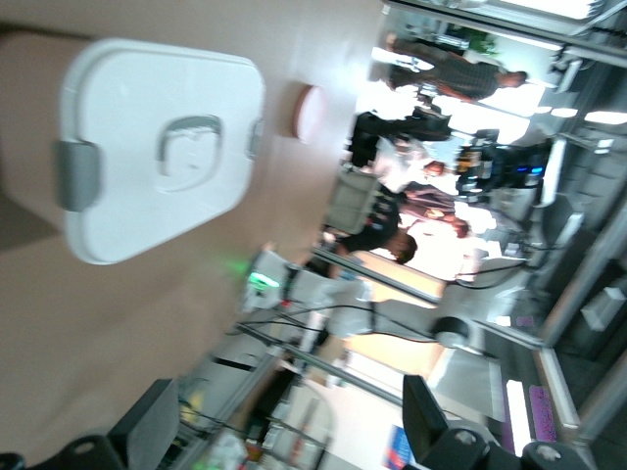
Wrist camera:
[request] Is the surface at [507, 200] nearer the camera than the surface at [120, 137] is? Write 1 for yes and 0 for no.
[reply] 0
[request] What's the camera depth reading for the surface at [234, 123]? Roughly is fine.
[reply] 55 centimeters
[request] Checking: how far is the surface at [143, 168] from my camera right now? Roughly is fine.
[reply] 42 centimeters
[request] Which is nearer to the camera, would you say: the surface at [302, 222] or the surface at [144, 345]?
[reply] the surface at [144, 345]
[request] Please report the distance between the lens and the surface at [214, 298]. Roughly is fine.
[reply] 107 centimeters
